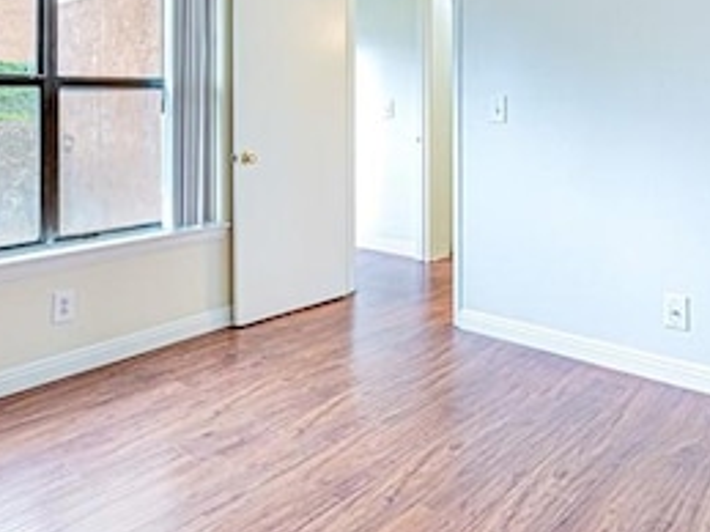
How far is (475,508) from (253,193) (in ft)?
6.69

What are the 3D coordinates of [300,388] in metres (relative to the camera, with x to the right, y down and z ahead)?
(-0.23, 0.47, 2.98)

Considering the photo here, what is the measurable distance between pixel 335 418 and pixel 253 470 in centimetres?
45

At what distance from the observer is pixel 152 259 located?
3.35 meters

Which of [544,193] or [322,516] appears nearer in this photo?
[322,516]

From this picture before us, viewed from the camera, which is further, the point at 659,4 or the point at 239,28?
the point at 239,28

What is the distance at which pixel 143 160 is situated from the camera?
10.9 feet

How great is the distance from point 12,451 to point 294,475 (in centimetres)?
97

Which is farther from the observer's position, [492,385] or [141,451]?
[492,385]

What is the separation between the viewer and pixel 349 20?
3964 mm

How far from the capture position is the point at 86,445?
250 cm

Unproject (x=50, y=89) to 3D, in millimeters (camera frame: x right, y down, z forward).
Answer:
(-1308, -765, 2866)

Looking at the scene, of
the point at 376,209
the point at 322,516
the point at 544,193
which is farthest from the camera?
the point at 376,209

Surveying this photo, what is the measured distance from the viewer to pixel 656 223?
2971mm

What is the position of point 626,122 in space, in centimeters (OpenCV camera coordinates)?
(115, -63, 297)

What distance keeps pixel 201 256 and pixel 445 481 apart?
5.88 feet

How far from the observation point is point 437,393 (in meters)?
2.95

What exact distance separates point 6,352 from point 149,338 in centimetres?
66

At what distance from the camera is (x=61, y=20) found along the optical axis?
112 inches

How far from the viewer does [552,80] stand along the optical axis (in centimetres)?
316

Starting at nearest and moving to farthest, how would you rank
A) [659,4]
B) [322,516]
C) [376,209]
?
[322,516] < [659,4] < [376,209]

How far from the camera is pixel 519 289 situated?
3.49 metres

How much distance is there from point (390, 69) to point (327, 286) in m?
2.04
